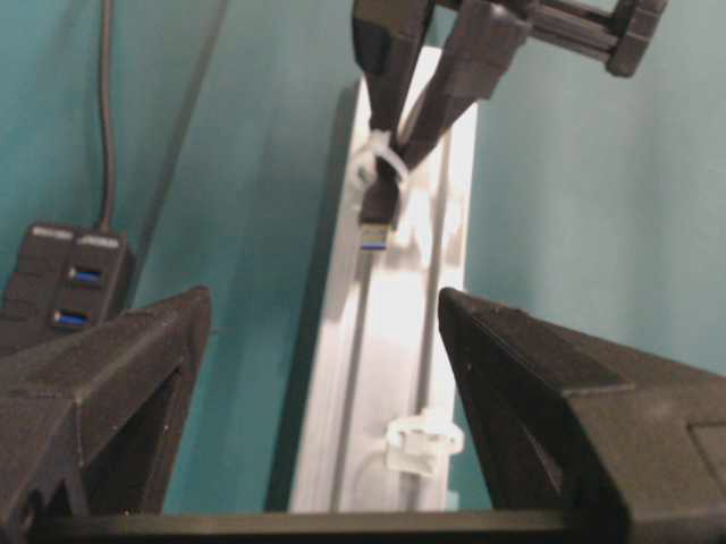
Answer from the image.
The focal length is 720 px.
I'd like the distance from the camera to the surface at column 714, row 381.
8.6 centimeters
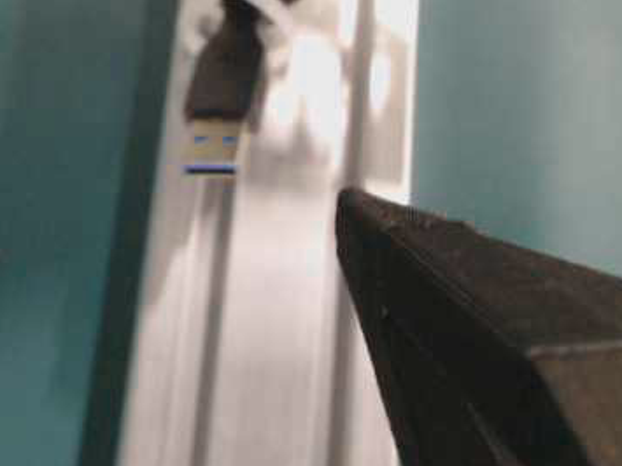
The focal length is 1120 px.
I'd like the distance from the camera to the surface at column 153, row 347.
25.0 centimeters
